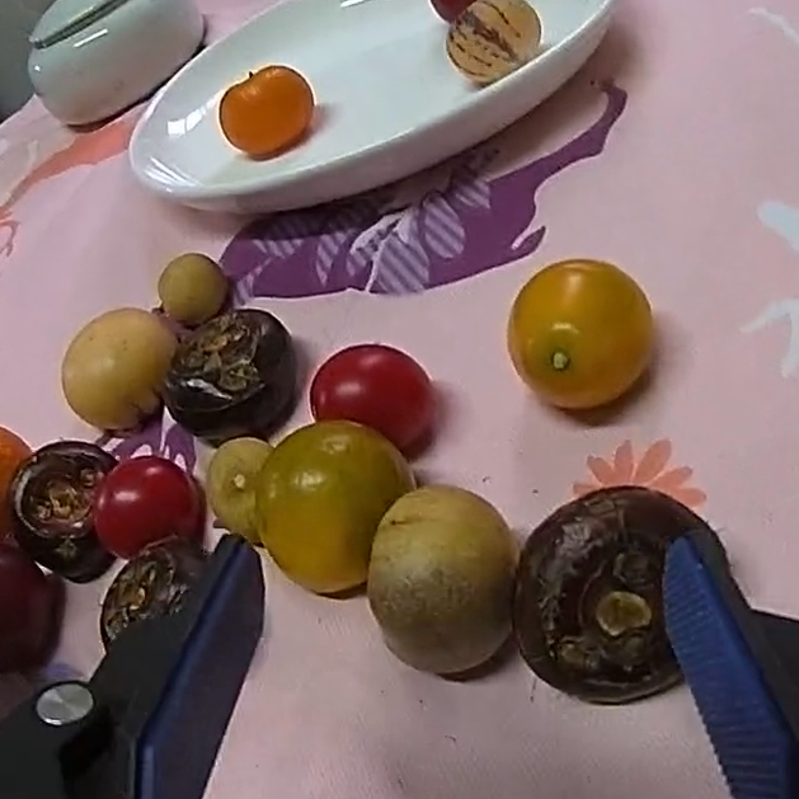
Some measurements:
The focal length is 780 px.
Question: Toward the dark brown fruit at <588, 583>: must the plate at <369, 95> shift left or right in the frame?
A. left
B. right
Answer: B

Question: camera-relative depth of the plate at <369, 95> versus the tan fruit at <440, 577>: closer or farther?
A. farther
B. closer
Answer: A

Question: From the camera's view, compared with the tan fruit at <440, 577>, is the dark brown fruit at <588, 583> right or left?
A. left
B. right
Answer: B

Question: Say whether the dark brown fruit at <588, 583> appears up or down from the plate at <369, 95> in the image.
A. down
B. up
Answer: A

